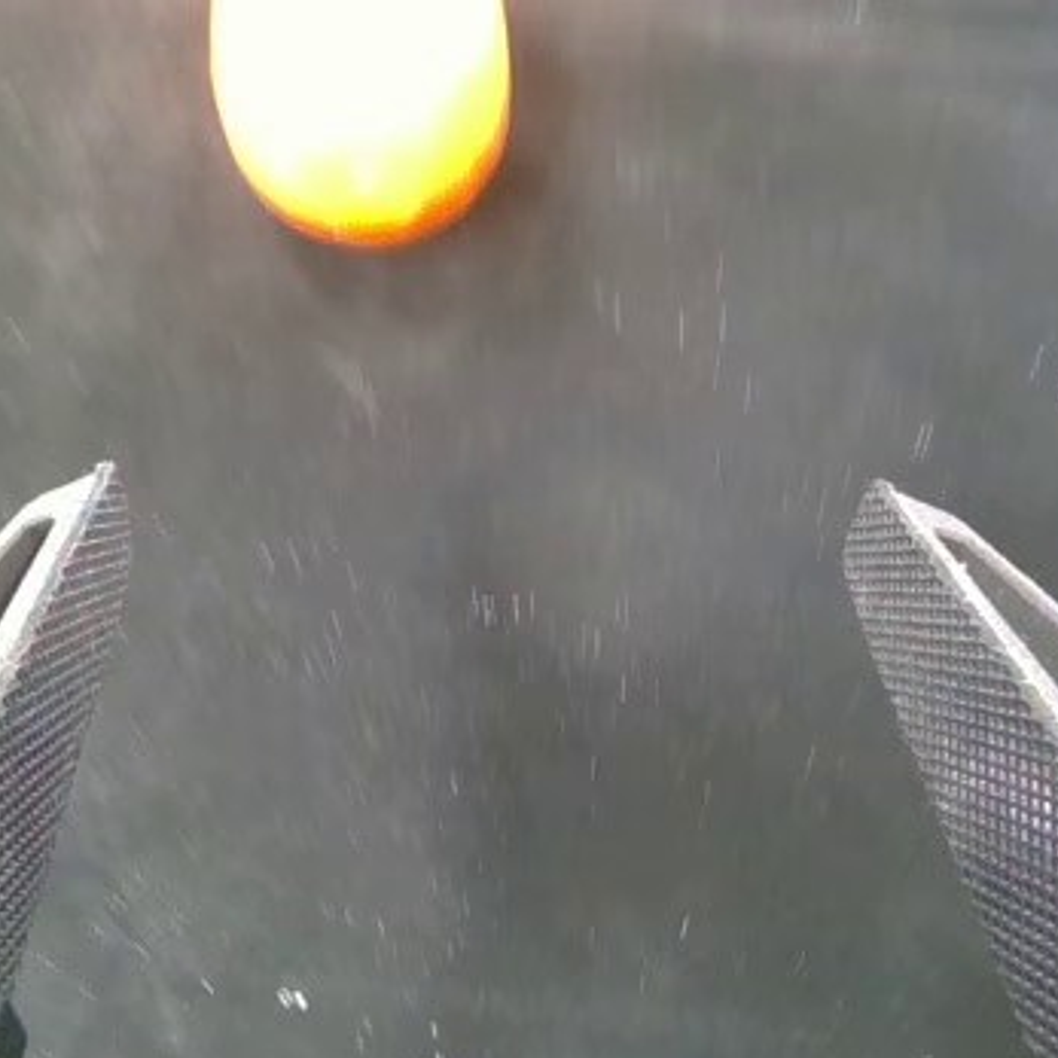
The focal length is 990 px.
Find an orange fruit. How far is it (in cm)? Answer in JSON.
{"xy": [355, 80], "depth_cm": 21.2}
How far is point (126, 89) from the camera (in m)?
0.283
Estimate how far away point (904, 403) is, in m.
0.237
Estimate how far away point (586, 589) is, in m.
0.216
